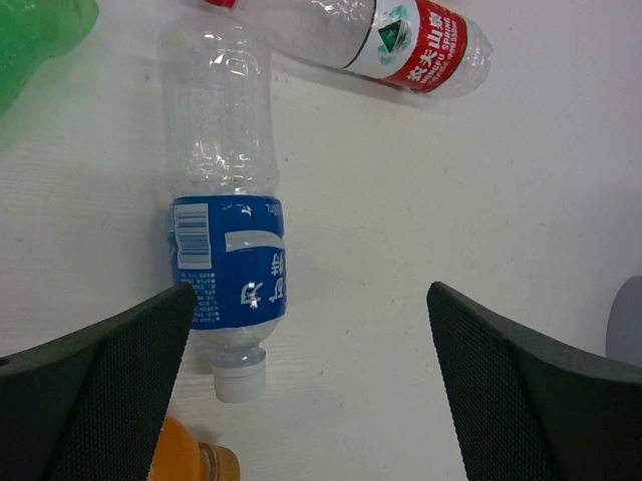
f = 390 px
Q1. If the image is revealed gradually from the bottom up, which of the blue-labelled bottle at pixel (226, 214) or the green bottle at pixel (41, 30) appears first?
A1. the blue-labelled bottle

Q2. When the orange bottle at pixel (182, 458) is dragged toward the photo's centre, which side of it trails, right or left?
A2. left

Q3. If a waterline drawn on the image rose steadily from its bottom edge, which of the blue-labelled bottle at pixel (226, 214) or the green bottle at pixel (41, 30) would it reach last?
A3. the green bottle

Q4. After mirroring the image horizontally, which of the two has the smaller x coordinate, the green bottle at pixel (41, 30) or the blue-labelled bottle at pixel (226, 214)?
A4. the blue-labelled bottle

Q5. If you subtract the horizontal image position of the green bottle at pixel (41, 30) from that of the blue-labelled bottle at pixel (226, 214), measured from the left edge, is the result positive?
A5. yes

